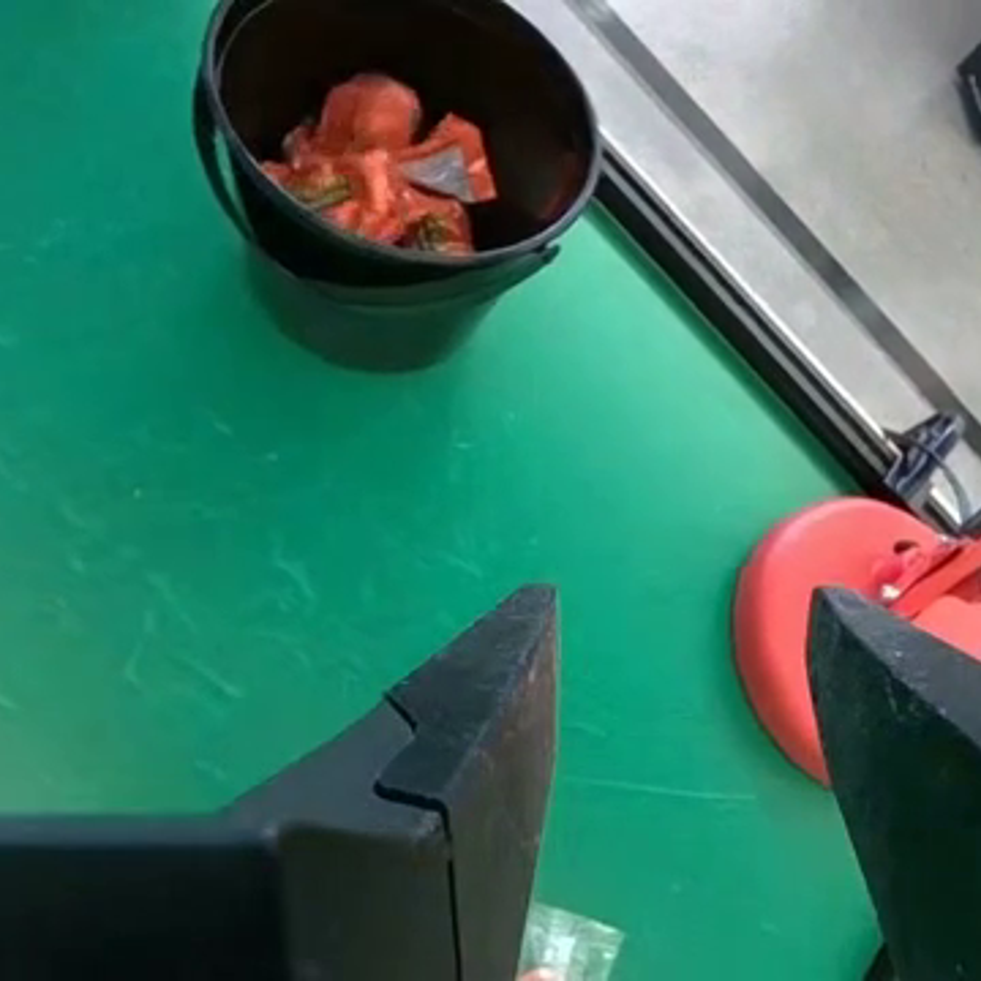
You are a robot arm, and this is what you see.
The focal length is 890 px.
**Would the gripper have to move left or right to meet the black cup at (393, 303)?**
left

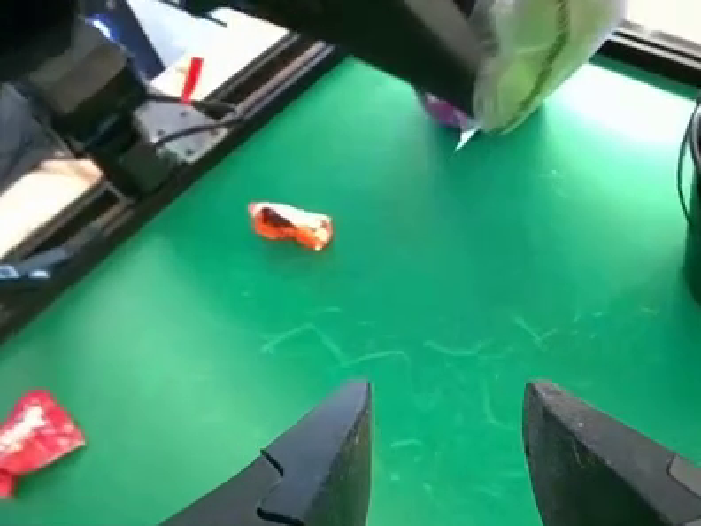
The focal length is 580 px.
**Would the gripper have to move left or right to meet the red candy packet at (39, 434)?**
left

